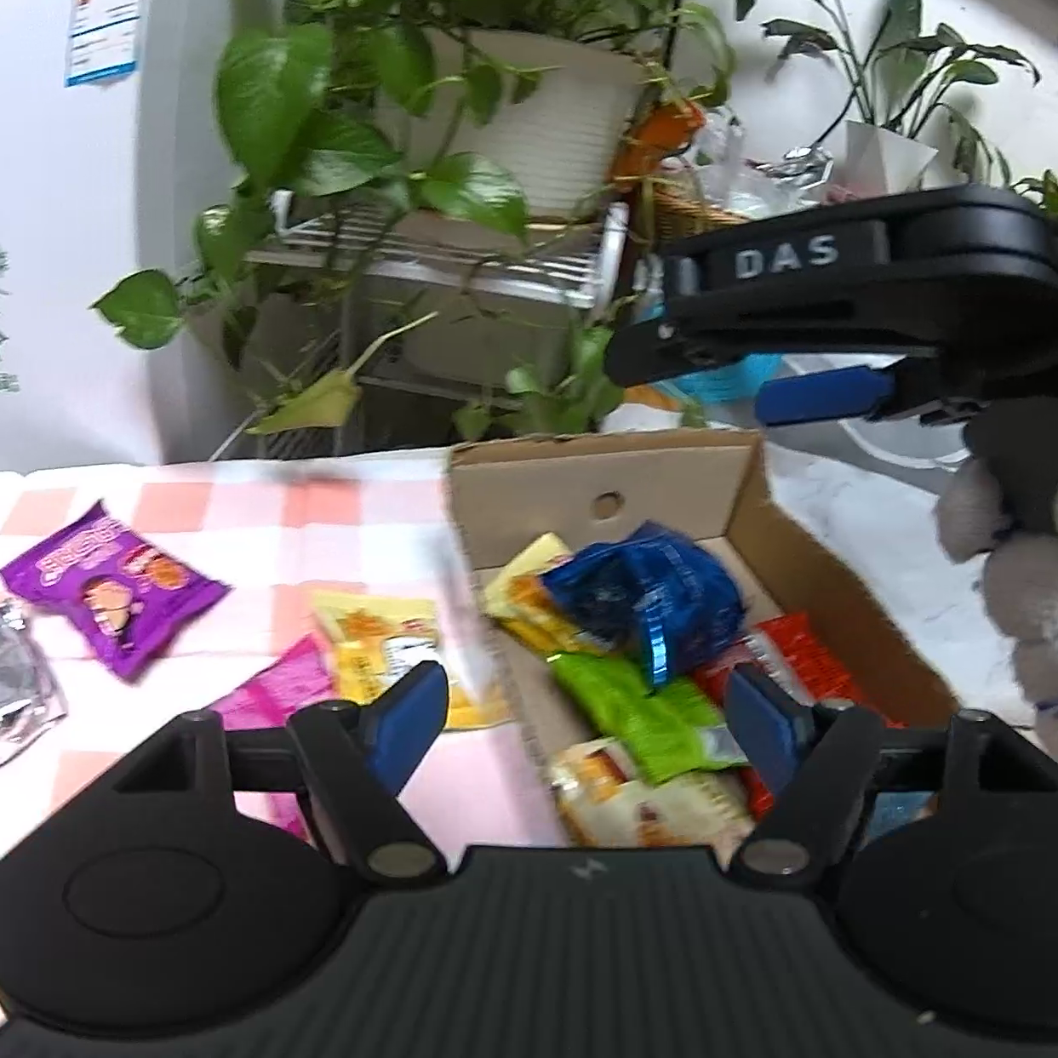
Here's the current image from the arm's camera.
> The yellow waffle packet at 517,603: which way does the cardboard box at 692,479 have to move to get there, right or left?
Left.
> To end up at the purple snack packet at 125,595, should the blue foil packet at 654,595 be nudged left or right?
Left.
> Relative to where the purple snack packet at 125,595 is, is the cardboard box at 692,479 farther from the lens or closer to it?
Farther.
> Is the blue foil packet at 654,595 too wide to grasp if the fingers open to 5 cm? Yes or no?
Yes.
